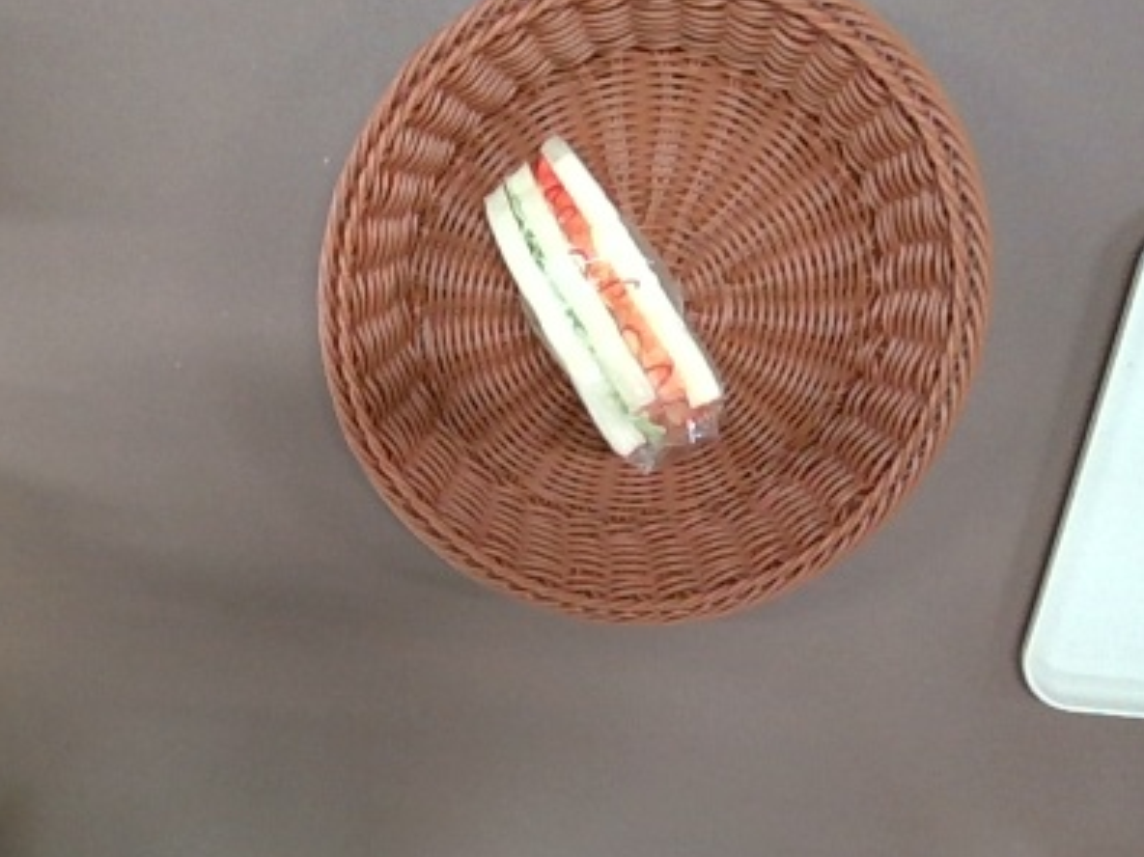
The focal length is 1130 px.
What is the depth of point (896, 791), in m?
0.643
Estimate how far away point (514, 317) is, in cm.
53.6
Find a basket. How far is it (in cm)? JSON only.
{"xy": [832, 435], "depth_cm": 54.7}
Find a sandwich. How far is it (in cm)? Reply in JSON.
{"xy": [603, 296], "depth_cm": 45.5}
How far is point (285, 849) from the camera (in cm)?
67.7
